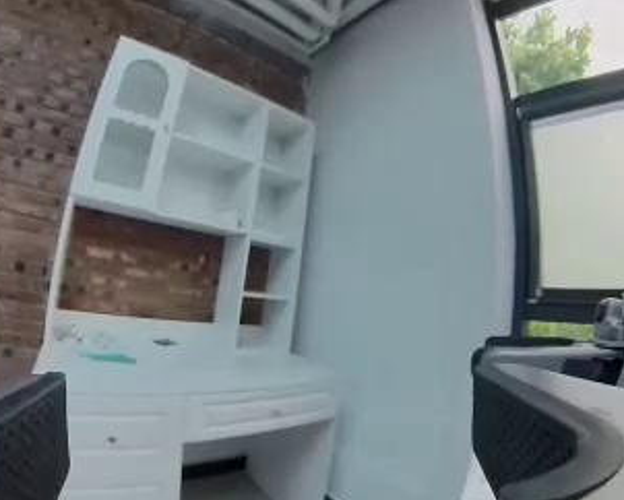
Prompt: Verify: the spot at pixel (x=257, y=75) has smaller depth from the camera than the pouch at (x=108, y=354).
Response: no

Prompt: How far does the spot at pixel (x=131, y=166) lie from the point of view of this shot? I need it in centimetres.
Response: 100.9

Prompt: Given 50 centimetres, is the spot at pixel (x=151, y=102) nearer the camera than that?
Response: no

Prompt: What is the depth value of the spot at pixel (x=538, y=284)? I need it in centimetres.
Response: 111.4

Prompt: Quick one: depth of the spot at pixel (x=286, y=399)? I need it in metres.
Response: 0.999

